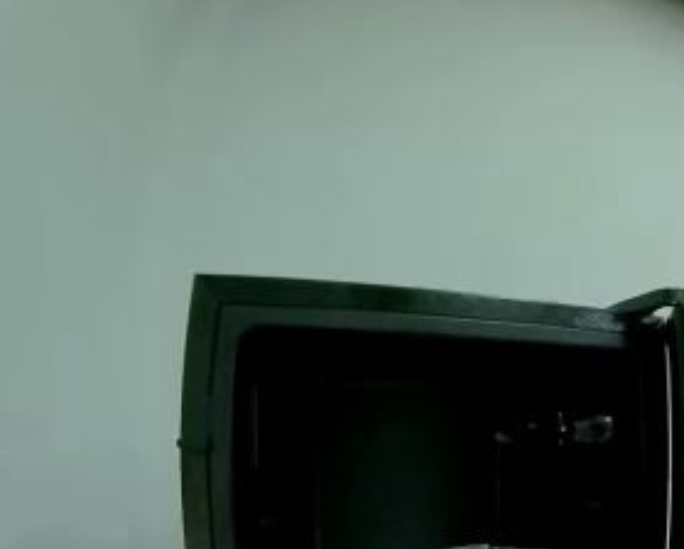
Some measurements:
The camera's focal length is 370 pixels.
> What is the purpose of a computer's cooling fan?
A cooling fan moves air through the computer to carry heat away from its components.
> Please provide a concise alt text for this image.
A dark, open, box-like unit with a shadowy interior against a pale wall.
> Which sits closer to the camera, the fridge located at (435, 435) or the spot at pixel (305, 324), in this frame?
The spot at pixel (305, 324) is closer to the camera.
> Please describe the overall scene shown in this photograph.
A dark, box-shaped unit with a black interior stands open in front of a plain, pale grey-green wall. Its interior is mostly in deep shadow, with a few small reflective details visible towards the right. The image is dim and has a greenish tint.
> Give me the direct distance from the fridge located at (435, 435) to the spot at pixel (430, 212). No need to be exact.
About 55cm apart.
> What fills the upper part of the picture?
A plain, pale wall
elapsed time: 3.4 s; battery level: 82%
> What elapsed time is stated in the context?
3.4 s
